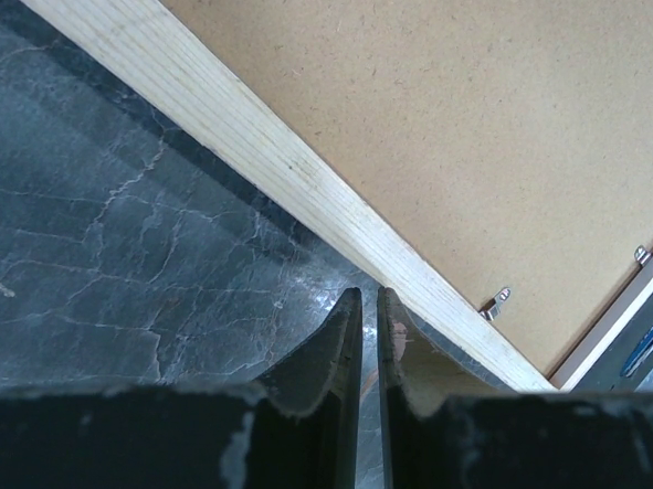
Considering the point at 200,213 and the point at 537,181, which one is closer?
the point at 200,213

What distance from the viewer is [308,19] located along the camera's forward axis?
108 mm

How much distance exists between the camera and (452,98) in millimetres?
138

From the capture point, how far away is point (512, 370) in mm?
213

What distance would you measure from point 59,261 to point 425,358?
0.09m

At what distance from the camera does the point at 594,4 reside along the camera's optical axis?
0.15 metres

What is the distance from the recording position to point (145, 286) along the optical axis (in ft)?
0.43

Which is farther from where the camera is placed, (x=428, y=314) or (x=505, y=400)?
(x=428, y=314)

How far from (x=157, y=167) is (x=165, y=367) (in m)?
0.06

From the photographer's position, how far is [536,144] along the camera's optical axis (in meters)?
0.17

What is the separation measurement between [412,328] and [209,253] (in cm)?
6.3

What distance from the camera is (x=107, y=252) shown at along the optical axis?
4.87 inches

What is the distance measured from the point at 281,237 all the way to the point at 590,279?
0.17 m

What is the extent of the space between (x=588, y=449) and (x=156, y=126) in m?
0.11

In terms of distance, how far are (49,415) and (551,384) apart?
0.903 feet

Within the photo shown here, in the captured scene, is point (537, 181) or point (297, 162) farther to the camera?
point (537, 181)

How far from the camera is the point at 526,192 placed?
17.6cm

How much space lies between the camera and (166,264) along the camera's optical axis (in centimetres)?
13.2

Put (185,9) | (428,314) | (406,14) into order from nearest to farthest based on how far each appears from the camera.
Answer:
1. (185,9)
2. (406,14)
3. (428,314)

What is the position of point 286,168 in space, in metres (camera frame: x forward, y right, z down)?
(0.112, -0.009, -0.018)

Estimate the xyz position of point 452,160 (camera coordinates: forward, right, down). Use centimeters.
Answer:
(15.0, 4.1, -2.7)

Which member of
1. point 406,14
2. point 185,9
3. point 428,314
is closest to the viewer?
point 185,9

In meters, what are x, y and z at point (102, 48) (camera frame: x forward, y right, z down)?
(0.085, -0.038, -0.034)
